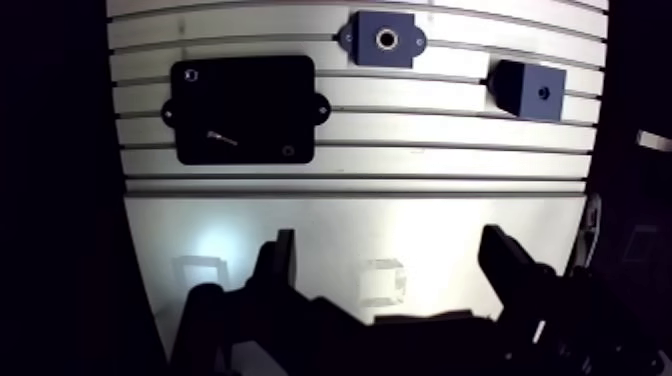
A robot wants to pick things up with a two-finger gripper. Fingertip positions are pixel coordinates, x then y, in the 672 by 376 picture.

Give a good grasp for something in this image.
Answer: [[526, 121], [531, 59]]

